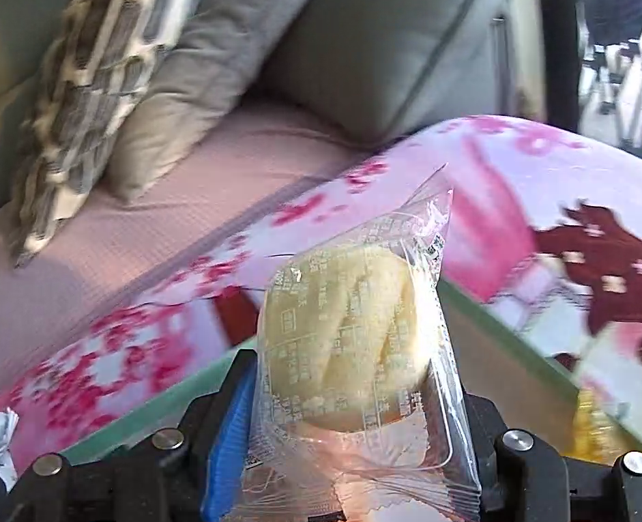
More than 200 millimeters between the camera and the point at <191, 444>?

No.

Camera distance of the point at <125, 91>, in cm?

36.2 centimeters.

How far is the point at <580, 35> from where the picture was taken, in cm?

64.5 centimeters.

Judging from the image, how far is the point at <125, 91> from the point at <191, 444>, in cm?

38.8 centimeters.

